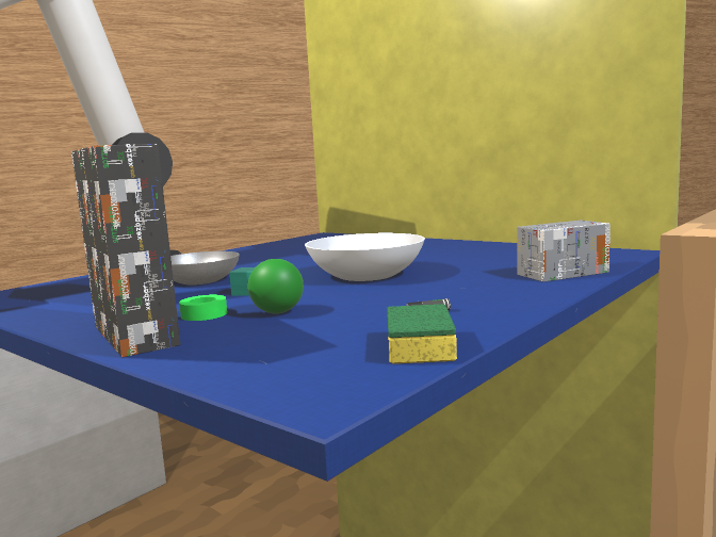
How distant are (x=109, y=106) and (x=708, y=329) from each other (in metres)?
0.95

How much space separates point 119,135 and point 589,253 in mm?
748

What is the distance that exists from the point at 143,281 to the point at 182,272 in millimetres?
317

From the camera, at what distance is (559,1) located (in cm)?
106.3

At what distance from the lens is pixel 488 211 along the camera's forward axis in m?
1.23

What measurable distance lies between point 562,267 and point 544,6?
0.53m

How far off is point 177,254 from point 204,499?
4.123 ft

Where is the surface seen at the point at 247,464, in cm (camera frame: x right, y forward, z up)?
(-40.2, 223.7, -71.5)

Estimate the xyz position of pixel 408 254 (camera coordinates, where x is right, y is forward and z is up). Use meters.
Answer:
(0.074, 0.883, 0.021)

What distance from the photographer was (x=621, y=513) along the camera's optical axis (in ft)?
3.77

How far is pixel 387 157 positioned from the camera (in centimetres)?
137.3

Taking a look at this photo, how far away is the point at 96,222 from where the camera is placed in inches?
24.26

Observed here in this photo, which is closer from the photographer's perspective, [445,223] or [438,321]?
[438,321]

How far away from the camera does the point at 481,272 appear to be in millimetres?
925

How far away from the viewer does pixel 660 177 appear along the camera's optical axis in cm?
100.3

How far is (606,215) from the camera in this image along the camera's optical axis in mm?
1072

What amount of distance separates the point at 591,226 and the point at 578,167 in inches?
11.20

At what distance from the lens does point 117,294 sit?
59.6cm

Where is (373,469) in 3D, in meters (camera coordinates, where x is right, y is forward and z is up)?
(0.041, 1.576, -0.522)
